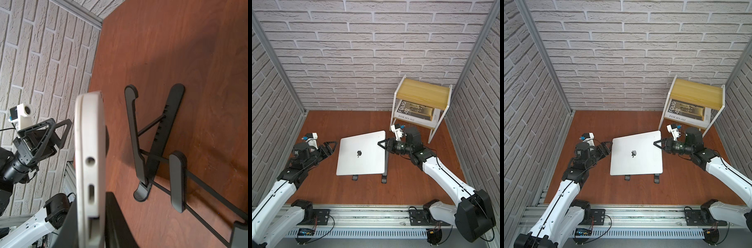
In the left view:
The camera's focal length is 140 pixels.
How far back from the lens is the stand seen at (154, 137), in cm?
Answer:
36 centimetres
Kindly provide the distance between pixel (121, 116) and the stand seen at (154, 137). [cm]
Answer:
15 centimetres
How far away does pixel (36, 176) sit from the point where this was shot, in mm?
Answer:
681 millimetres
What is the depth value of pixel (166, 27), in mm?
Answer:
384 millimetres
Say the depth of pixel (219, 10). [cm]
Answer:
30 centimetres
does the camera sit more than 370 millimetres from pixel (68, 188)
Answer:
Yes
